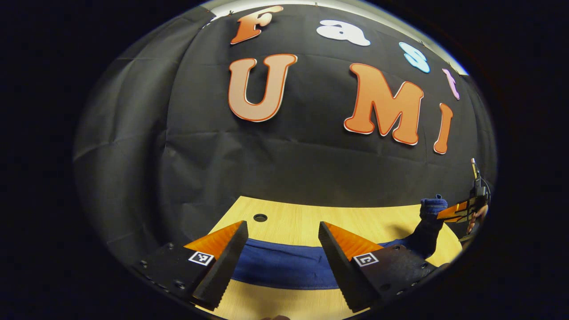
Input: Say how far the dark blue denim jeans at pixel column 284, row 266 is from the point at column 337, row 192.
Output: About 16.9 in.
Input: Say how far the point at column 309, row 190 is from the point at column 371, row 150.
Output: About 13.2 in.
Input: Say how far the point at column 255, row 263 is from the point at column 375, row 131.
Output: About 25.3 in.
